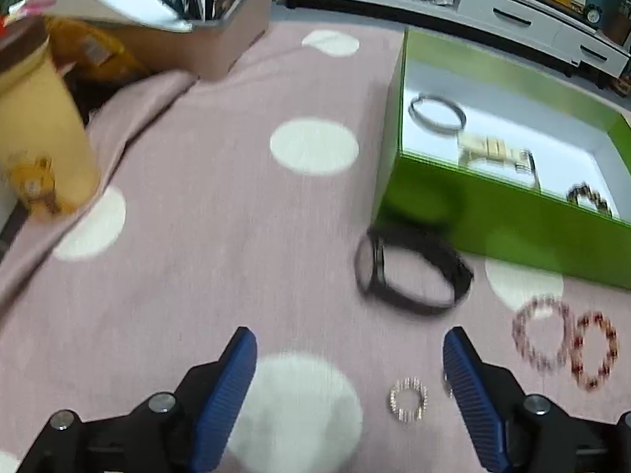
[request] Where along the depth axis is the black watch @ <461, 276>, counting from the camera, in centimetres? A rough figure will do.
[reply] About 22 centimetres
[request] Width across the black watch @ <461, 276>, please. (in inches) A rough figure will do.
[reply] About 3 inches
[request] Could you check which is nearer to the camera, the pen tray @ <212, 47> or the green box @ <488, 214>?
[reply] The green box
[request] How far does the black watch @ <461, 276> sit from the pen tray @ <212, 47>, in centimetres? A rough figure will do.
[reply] About 29 centimetres
